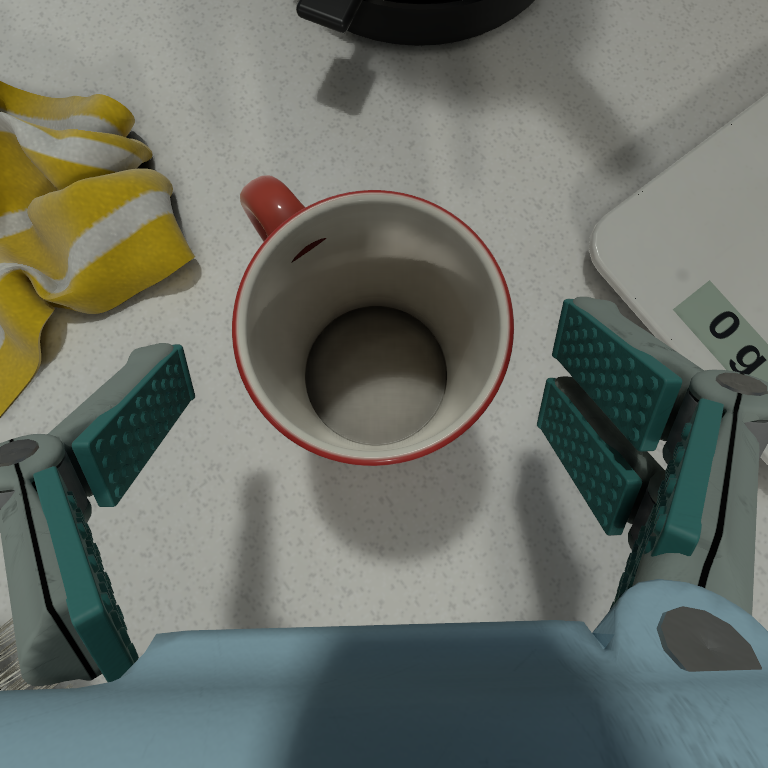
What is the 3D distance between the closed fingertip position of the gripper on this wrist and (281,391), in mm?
35

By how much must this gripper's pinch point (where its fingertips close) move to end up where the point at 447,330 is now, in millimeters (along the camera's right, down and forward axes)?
(31, -20, 57)

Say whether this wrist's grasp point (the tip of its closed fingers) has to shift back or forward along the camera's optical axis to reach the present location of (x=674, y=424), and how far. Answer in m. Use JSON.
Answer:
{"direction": "back", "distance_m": 0.042}

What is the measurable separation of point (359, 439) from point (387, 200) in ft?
0.37

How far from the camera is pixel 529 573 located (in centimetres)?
20.3

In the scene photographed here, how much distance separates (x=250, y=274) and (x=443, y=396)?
0.11 meters

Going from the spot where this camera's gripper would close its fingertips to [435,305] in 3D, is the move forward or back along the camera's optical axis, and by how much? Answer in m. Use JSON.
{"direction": "forward", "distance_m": 0.052}

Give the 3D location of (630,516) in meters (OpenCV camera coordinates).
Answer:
(0.061, 0.033, 0.108)

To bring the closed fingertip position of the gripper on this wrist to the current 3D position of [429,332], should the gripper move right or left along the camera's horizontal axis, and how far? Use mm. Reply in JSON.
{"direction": "right", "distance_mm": 26}

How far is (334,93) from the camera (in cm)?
23.9

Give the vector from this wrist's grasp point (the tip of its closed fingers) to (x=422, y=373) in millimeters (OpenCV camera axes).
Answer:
(22, -2, 79)

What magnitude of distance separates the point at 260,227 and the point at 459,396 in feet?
0.33

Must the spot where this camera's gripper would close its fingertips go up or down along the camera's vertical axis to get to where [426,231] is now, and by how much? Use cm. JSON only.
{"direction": "up", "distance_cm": 4.5}

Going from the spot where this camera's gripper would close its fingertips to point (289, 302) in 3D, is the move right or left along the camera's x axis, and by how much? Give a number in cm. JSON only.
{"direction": "left", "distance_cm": 3.0}

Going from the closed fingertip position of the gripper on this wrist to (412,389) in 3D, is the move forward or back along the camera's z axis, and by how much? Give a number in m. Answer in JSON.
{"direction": "forward", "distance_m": 0.077}

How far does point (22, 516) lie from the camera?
0.07m

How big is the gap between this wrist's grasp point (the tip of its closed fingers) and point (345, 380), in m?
0.08

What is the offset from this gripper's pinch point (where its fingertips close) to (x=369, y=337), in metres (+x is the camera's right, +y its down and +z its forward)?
(-0.003, -0.020, 0.081)

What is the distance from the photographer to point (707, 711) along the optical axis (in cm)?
3.2

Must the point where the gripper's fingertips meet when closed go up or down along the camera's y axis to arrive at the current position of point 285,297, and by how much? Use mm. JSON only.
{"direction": "up", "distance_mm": 27}
